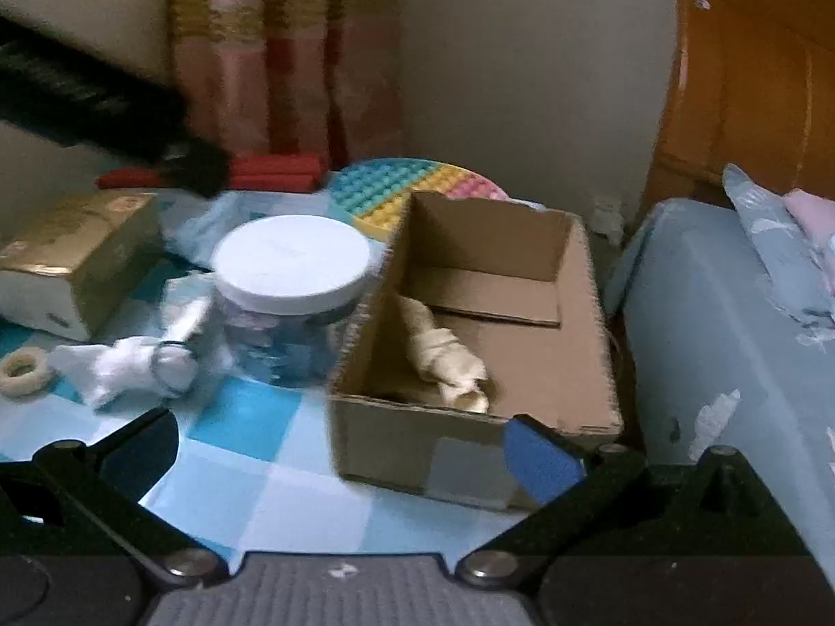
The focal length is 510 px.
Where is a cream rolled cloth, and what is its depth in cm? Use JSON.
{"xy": [446, 356], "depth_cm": 30.2}
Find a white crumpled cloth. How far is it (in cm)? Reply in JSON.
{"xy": [121, 370], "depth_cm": 27.2}
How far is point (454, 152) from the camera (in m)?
1.20
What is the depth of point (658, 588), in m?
0.05
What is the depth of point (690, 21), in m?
0.75
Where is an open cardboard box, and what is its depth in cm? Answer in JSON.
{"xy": [579, 377], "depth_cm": 27.1}
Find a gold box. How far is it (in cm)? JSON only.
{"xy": [80, 261], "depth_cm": 31.3}
